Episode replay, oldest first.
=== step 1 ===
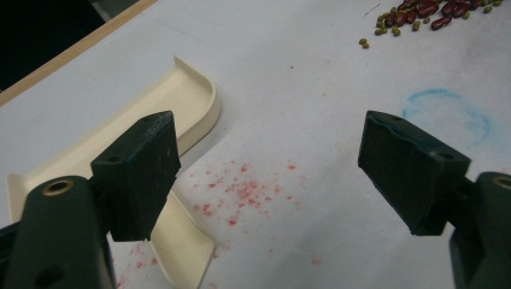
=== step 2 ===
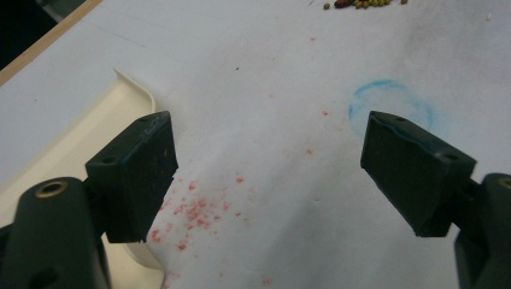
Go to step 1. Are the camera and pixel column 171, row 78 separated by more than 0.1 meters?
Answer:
Yes.
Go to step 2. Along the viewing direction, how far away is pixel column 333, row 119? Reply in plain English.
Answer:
0.16 meters from the camera.
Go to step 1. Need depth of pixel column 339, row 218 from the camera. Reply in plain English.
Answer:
Close to 0.15 meters.
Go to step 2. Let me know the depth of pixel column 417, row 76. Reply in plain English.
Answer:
0.16 meters or so.
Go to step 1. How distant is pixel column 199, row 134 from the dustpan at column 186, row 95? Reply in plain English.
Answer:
It's about 0.06 meters.
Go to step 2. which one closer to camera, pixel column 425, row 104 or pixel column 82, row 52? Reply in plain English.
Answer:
Pixel column 425, row 104 is nearer the lens.
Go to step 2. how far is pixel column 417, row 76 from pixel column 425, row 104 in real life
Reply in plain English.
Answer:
Around 0.02 meters, point to point.
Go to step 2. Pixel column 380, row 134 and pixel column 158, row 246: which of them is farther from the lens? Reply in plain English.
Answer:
The farther one is pixel column 158, row 246.
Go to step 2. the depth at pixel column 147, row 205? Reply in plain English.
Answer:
Looks like 0.08 meters.
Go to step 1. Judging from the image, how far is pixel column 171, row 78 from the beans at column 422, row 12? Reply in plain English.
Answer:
I get 0.23 meters.
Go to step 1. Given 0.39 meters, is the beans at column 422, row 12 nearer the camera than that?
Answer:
Yes.
